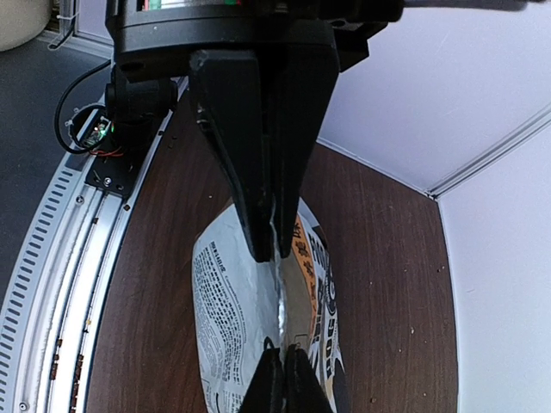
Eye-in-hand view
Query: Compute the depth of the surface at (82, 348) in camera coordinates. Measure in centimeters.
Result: 25.7 cm
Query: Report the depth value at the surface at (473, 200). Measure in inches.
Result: 26.2 in
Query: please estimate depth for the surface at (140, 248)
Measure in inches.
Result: 13.7 in
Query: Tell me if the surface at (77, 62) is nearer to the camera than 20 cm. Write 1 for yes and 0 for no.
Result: 0
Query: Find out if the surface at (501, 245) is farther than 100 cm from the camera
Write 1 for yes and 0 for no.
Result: 0
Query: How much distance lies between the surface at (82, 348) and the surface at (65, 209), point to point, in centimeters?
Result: 17.8 cm
